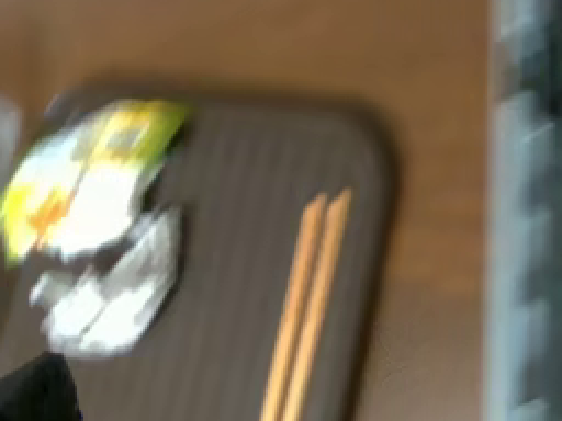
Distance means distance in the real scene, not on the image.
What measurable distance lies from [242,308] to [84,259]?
0.139 metres

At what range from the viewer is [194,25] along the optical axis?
513 millimetres

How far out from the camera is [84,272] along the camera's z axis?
0.523 metres

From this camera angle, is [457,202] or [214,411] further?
[214,411]

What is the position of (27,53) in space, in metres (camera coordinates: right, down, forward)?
(-0.209, -0.131, 0.606)

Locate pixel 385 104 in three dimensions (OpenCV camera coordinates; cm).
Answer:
(6.3, -6.4, 42.3)

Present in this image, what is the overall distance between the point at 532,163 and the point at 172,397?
0.283 metres

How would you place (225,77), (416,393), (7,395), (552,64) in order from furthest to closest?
(225,77)
(416,393)
(552,64)
(7,395)

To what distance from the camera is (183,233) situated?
48.5cm

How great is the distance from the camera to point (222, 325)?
457mm

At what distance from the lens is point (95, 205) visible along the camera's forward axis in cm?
49.3

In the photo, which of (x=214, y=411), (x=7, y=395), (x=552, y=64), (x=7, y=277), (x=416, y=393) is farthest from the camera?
(x=7, y=277)

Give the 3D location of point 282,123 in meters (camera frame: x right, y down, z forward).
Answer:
(0.002, -0.056, 0.454)

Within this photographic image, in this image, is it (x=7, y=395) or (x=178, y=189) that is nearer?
(x=7, y=395)

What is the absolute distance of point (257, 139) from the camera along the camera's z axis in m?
0.464

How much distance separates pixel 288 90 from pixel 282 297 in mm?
132

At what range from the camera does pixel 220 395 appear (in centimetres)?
45.0

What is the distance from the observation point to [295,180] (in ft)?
1.456

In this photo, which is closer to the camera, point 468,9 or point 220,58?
point 468,9

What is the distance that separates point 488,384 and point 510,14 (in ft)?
0.627

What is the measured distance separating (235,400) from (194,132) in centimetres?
17.7

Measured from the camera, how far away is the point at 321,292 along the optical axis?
16.62 inches
